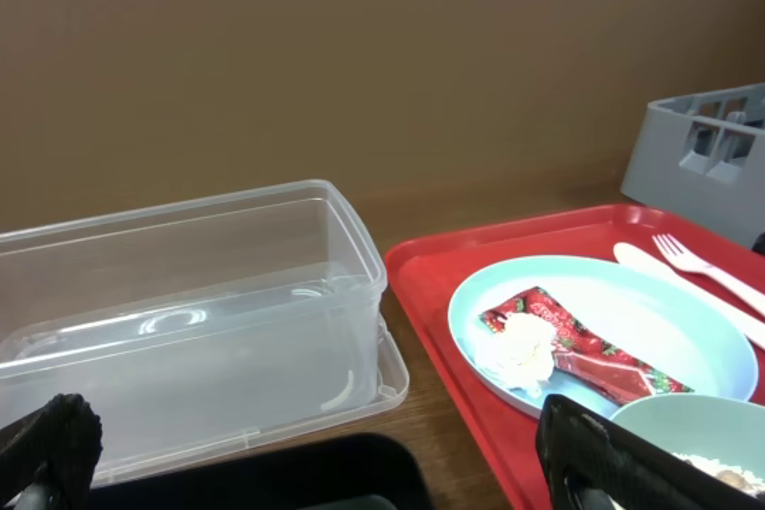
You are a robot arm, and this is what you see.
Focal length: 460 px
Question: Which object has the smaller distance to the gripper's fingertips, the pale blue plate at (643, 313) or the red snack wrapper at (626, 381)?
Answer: red snack wrapper

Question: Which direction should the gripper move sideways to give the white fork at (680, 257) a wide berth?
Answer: left

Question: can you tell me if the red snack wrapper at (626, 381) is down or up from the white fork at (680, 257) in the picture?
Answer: down

